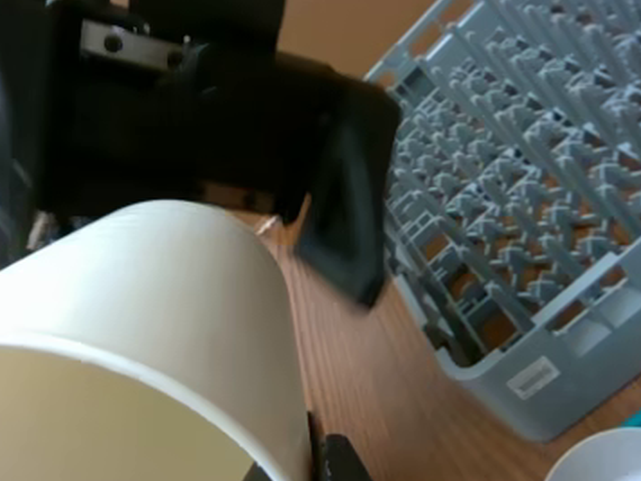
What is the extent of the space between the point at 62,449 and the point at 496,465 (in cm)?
41.7

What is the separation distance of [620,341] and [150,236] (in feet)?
1.259

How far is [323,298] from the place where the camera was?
75.3 cm

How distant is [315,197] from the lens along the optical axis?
0.655 feet

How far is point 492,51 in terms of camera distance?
0.720m

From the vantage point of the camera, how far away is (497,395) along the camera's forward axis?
40.6cm

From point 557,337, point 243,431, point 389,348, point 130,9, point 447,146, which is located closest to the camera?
point 243,431

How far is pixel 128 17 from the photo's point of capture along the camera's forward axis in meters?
0.179

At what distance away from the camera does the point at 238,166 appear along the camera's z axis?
205mm

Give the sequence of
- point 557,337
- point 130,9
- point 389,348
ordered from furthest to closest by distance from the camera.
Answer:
1. point 389,348
2. point 557,337
3. point 130,9

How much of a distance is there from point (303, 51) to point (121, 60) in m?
0.714

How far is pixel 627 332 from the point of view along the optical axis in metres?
0.400

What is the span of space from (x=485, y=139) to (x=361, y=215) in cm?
53.9

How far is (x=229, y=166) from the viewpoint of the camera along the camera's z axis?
0.204 metres

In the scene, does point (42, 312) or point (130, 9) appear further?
point (130, 9)

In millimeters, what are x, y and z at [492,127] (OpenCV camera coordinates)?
(191, -126, 657)

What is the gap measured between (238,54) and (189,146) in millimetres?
35

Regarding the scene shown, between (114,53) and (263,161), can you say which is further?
(263,161)

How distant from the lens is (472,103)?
27.68 inches

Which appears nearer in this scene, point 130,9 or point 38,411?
point 38,411

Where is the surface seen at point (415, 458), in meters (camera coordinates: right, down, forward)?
(0.084, 0.194, 0.517)

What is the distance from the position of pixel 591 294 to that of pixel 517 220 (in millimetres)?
183

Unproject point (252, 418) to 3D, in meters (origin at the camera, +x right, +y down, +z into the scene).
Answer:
(-0.008, 0.022, 0.072)
